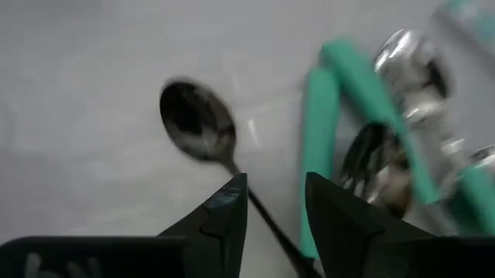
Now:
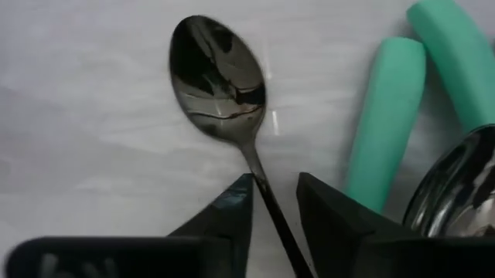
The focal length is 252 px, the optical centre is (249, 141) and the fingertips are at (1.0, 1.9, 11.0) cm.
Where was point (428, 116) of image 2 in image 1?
[347, 116]
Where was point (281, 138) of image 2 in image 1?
[254, 152]
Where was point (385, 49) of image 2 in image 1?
[311, 79]
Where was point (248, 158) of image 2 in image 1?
[233, 167]
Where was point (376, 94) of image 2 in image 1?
[309, 108]
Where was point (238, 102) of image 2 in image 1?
[219, 135]
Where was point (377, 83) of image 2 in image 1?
[310, 103]
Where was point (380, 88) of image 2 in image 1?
[311, 104]
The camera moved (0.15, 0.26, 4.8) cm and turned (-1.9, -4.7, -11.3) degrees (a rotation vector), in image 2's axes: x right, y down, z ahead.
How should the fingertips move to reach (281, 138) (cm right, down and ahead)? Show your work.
In image 1: (254, 152)
Lens distortion: small
Corrected for the turn = (254, 152) rotated by (1.9, 4.7, 11.3) degrees = (273, 147)
Parallax in y = 147 - 138 = 9 px, too small to triangulate
Depth by eye ≈ 10.4 cm
Right of the camera = (x - centre x) · depth / focal length = (281 - 249) · 10.4 / 252 = 1.3 cm
Down from the camera = (y - centre y) · depth / focal length = (138 - 141) · 10.4 / 252 = -0.1 cm
Offset = (right, down, depth) - fingertips = (1.3, -0.1, 10.4) - (1.0, 1.9, 11.0) = (0.3, -2.0, -0.6) cm
Between the fingers? no
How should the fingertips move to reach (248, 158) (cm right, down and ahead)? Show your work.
In image 1: (233, 167)
Lens distortion: small
Corrected for the turn = (233, 167) rotated by (1.9, 4.7, 11.3) degrees = (250, 157)
Parallax in x = 250 - 248 = 2 px, too small to triangulate
Depth by eye ≈ 10.5 cm
Right of the camera = (x - centre x) · depth / focal length = (248 - 249) · 10.5 / 252 = 0.0 cm
Down from the camera = (y - centre y) · depth / focal length = (158 - 141) · 10.5 / 252 = 0.7 cm
Offset = (right, down, depth) - fingertips = (0.0, 0.7, 10.5) - (1.0, 1.9, 11.0) = (-1.0, -1.2, -0.5) cm
Between the fingers? maybe
